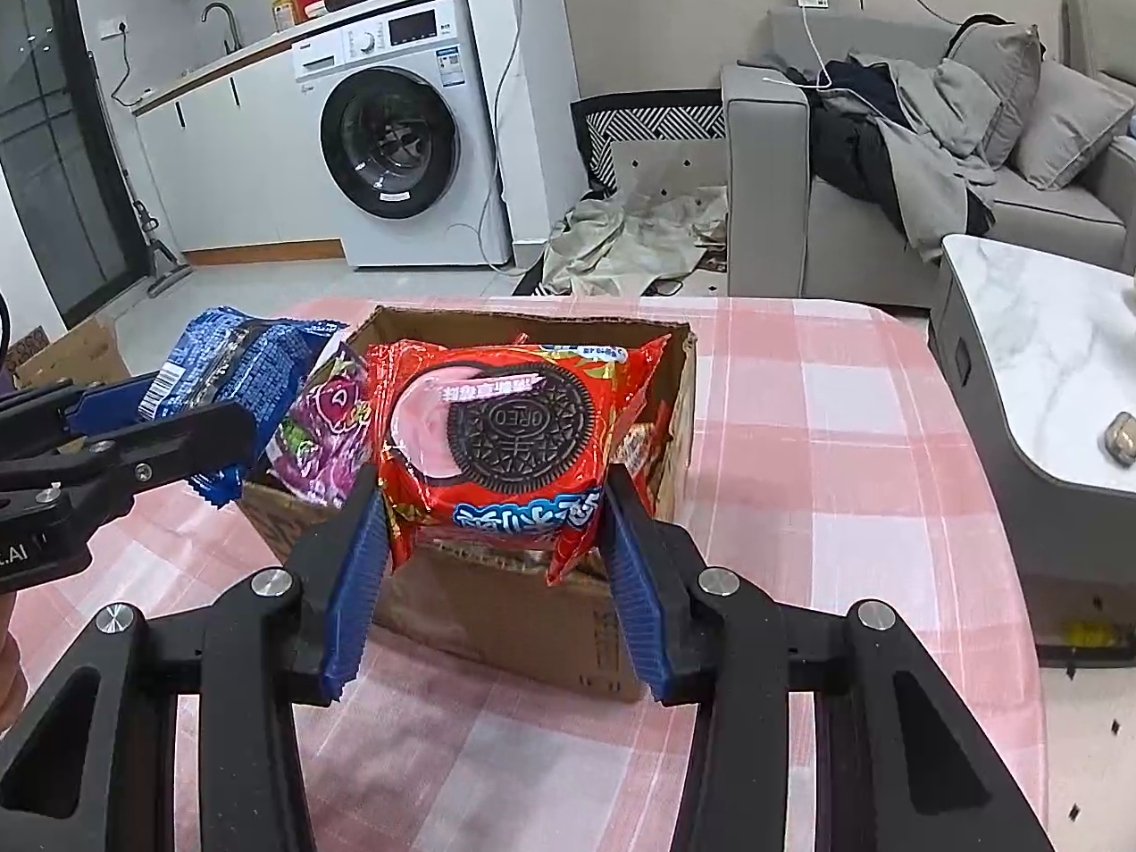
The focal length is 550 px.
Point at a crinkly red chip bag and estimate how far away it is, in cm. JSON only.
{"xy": [499, 443], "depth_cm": 11.3}
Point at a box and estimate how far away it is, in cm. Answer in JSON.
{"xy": [484, 604], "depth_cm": 21.8}
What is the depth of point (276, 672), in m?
0.060
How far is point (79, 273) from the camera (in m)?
2.345
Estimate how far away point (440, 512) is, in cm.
10.8
